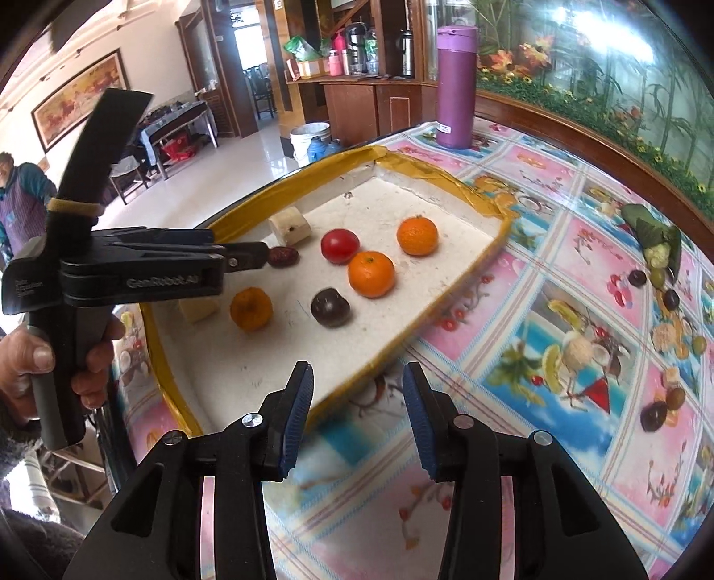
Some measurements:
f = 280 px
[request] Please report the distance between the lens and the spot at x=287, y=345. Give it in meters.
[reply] 0.19 m
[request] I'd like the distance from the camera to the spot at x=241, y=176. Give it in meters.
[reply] 2.15 m
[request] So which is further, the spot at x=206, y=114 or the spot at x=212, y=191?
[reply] the spot at x=206, y=114
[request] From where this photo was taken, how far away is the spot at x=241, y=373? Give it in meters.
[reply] 0.18 m
